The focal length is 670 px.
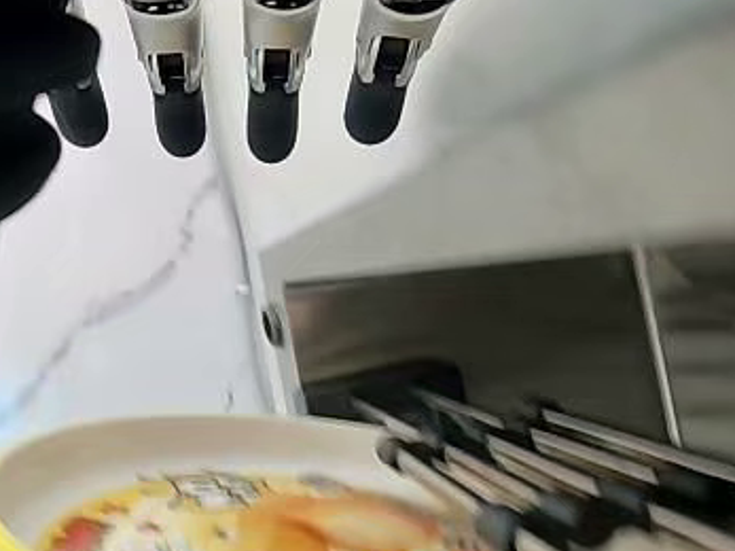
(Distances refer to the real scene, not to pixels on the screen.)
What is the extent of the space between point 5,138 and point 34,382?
19.21 inches

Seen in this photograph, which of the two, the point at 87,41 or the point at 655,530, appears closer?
the point at 87,41

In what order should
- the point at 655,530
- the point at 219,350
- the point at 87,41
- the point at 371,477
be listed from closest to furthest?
the point at 87,41
the point at 655,530
the point at 371,477
the point at 219,350

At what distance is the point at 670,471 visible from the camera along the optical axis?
0.135m

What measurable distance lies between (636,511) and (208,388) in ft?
1.444

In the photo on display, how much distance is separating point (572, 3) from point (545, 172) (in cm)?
3.8

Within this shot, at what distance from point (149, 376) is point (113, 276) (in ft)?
0.278

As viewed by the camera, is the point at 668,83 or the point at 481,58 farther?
the point at 481,58

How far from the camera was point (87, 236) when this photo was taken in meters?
0.487

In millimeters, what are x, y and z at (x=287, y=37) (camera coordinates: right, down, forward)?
(-19, -55, 152)

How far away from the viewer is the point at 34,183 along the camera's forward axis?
66mm

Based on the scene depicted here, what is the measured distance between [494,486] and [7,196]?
6.05 inches

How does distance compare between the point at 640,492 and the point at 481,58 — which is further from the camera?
the point at 481,58

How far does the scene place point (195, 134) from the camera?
18.0 centimetres

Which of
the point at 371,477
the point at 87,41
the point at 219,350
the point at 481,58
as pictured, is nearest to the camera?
the point at 87,41

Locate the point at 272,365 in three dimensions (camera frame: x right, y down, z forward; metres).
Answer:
(-0.077, 0.074, 0.536)

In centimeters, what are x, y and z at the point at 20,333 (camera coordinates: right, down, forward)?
(-26.7, 4.7, 47.5)

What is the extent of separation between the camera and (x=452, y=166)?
0.209 meters

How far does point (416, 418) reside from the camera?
0.246m

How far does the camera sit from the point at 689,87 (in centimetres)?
13.0

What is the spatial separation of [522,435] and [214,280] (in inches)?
14.50

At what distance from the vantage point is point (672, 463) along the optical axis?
13.8cm

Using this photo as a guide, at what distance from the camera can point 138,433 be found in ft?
0.811
